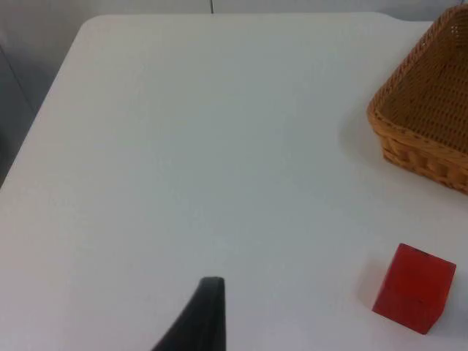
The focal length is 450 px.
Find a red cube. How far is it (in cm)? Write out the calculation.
Position in the image: (413, 294)
Opposite edges: (401, 324), (429, 254)
Span in pixels = √((429 − 401)² + (324 − 254)²) = 75 px
Real span ≈ 6.6 cm
Depth = focal length × real span ÷ span in pixels = 450 × 6.6 ÷ 75 = 39.6 cm
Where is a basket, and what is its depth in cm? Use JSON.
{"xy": [418, 111], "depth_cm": 56.0}
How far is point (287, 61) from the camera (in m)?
0.656
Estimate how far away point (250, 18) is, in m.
0.732
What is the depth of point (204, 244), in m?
0.463
